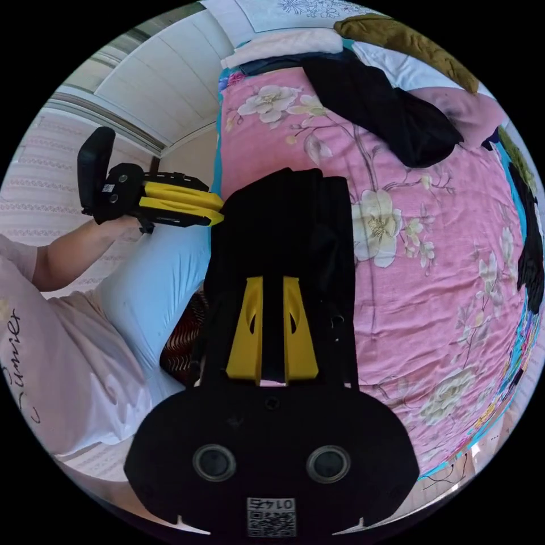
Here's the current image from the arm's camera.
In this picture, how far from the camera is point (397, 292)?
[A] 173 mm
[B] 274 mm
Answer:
A
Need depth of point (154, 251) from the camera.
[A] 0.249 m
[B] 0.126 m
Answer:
A
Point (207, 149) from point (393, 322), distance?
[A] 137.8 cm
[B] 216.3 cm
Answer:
A
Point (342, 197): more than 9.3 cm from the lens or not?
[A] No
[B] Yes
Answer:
B
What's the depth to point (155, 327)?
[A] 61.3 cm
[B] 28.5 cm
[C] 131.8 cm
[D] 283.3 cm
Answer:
B
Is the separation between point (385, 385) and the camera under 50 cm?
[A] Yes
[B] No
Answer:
A
